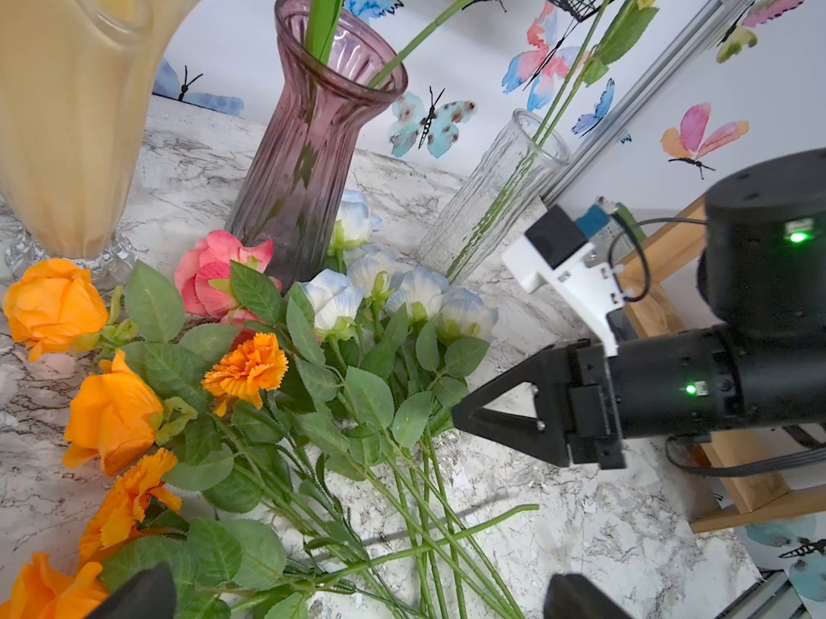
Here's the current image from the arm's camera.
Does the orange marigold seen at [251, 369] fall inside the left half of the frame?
Yes.

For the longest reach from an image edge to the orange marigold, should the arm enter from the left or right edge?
Right.

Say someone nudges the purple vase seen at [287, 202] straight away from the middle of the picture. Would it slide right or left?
Left.

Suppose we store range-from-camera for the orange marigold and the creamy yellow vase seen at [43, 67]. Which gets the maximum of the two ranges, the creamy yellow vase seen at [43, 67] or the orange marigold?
The orange marigold.

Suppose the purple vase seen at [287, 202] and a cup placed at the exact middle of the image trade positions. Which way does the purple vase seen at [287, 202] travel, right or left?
Right.

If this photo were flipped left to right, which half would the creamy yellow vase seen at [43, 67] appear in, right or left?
Right.

